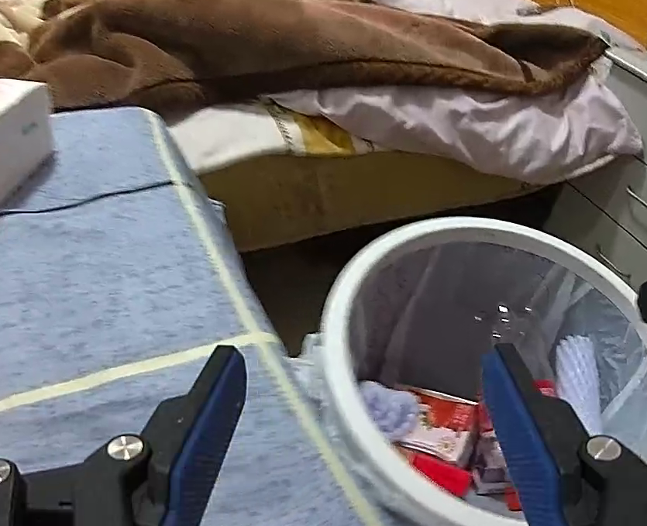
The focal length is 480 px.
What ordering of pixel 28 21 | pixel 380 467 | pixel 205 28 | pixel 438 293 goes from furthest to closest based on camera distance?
pixel 28 21
pixel 205 28
pixel 438 293
pixel 380 467

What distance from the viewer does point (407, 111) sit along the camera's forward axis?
0.661m

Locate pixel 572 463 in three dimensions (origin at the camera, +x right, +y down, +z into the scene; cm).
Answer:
(4.3, 3.7, 7.1)

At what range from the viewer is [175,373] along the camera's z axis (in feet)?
0.746

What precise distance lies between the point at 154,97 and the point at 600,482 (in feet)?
2.179

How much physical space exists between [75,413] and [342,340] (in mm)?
143

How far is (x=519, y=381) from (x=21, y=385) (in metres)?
0.230

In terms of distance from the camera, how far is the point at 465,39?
2.420 ft

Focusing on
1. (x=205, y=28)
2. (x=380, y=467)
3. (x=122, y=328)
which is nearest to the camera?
(x=380, y=467)

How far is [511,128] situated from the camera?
708 millimetres

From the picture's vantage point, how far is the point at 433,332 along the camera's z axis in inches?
14.92

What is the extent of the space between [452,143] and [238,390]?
648 mm

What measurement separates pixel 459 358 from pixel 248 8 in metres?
0.545

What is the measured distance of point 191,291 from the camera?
0.271 m

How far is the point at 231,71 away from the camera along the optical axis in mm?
646

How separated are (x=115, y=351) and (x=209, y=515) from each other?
0.099 meters

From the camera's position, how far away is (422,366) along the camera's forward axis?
0.392m

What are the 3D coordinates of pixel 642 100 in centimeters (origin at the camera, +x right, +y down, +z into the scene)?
(56.3, -28.3, 67.2)

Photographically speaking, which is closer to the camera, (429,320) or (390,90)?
(429,320)

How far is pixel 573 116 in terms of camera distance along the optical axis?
73.9cm

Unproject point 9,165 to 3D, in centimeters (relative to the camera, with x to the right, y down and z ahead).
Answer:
(-24.1, -6.9, 30.2)

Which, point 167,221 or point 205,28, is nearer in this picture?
point 167,221
